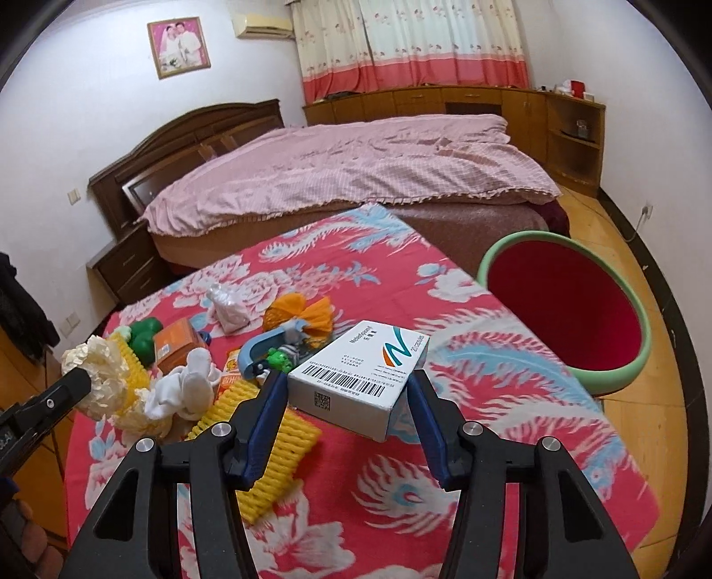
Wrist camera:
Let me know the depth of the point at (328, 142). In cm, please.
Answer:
143.1 centimetres
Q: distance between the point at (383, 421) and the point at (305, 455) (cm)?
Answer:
10.5 centimetres
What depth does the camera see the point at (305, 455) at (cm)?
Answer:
16.8 centimetres
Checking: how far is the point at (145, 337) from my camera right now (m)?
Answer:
0.272 metres
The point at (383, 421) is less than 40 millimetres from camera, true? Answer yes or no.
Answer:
No
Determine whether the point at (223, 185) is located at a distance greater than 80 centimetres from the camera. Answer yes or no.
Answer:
Yes
